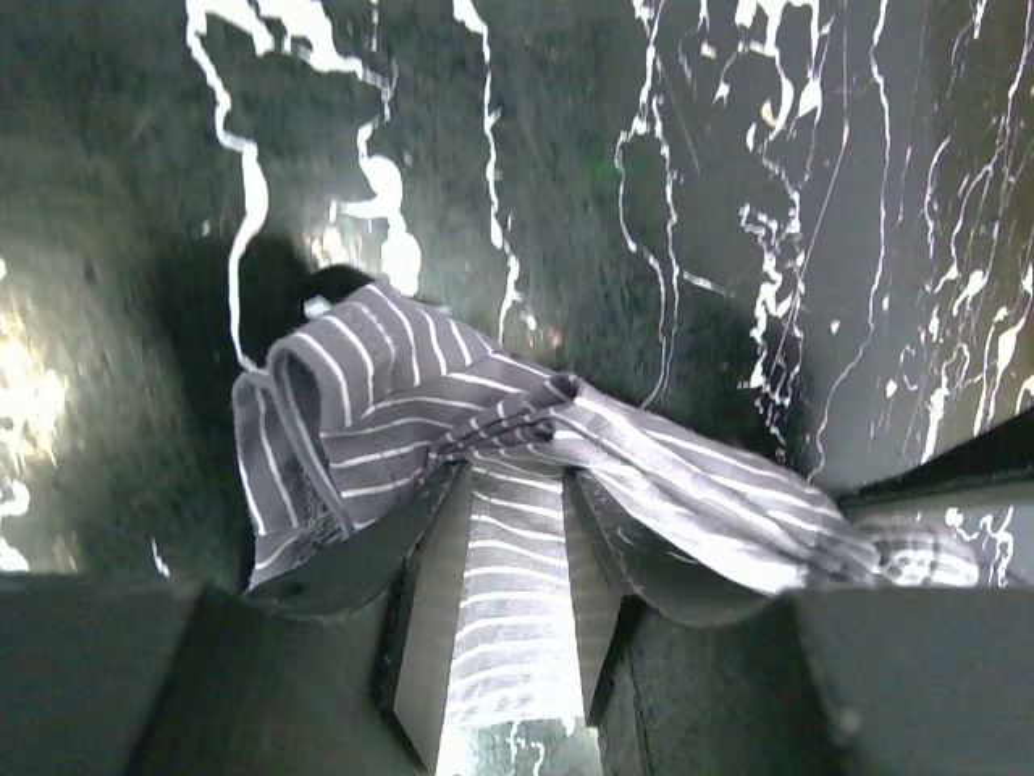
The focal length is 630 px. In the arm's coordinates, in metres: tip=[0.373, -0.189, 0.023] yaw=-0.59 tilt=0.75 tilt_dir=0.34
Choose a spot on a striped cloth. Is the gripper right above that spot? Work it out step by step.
Striped cloth: at (382, 392)
Going straight down, the gripper lands at: (504, 470)
Error right in the picture ≈ -0.030 m
Error up in the picture ≈ 0.025 m
Picture right, in the arm's axes = (cos(yaw), sin(yaw)) = (cos(-0.59), sin(-0.59)) = (0.831, -0.556)
Picture up, in the arm's axes = (-sin(yaw), cos(yaw)) = (0.556, 0.831)
Move = error right × picture right + error up × picture up = -0.030 × (0.831, -0.556) + 0.025 × (0.556, 0.831) = (-0.011, 0.037) m
Goal = tip + move = (0.373, -0.189) + (-0.011, 0.037) = (0.362, -0.152) m
Distance to move = √((-0.011)² + 0.037²) = 0.039 m
Lined up (within 0.02 m)? 0.039 ≥ 0.02, so no
